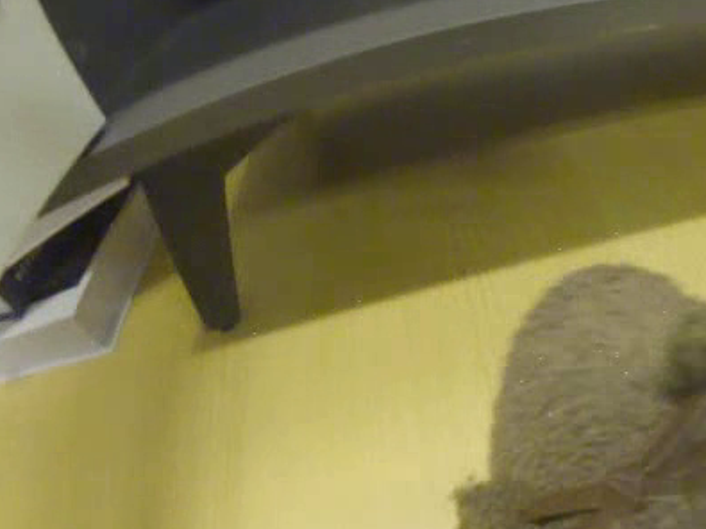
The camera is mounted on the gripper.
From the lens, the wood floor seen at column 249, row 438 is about 0.199 m away.
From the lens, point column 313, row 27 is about 0.186 m away.
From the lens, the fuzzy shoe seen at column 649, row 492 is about 0.092 m away.
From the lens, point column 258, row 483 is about 0.183 m away.
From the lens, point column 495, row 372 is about 0.180 m away.
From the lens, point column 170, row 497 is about 0.192 m away.
